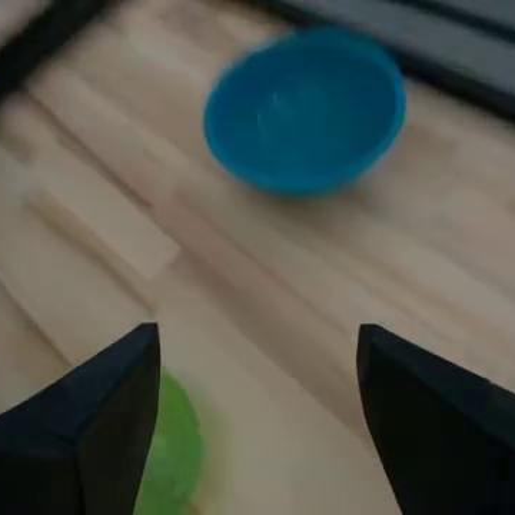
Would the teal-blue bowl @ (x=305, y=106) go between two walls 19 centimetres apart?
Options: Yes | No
Yes
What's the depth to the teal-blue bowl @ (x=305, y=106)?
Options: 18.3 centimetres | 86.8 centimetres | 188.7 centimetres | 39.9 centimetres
39.9 centimetres
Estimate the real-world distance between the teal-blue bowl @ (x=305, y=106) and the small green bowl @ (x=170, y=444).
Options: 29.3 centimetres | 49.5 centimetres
29.3 centimetres
